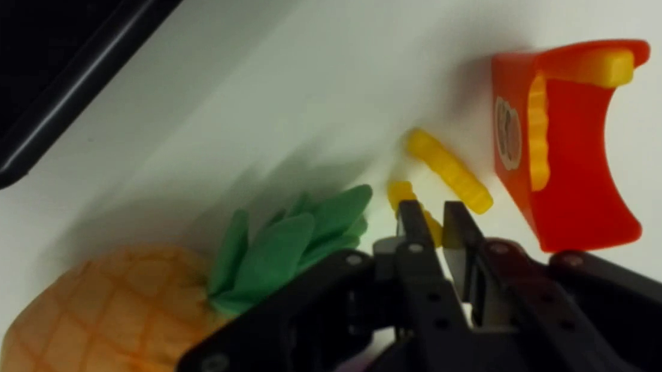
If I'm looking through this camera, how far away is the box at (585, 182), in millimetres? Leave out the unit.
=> 170
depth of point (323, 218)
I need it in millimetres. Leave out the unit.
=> 195
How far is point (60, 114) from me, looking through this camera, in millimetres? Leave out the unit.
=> 185
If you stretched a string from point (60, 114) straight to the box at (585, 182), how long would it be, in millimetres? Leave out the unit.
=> 214
